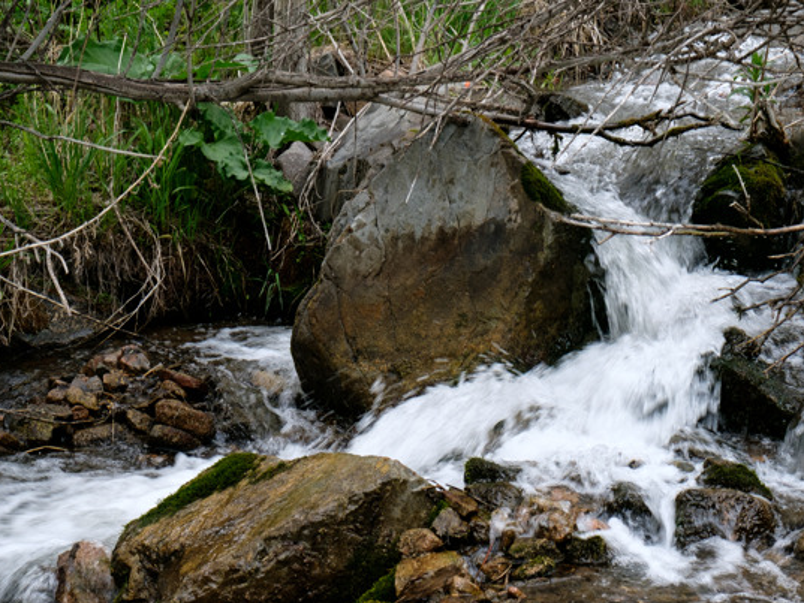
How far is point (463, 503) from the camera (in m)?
3.234
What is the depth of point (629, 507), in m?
3.281
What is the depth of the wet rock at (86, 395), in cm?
480.1
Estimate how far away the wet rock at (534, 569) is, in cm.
294.1
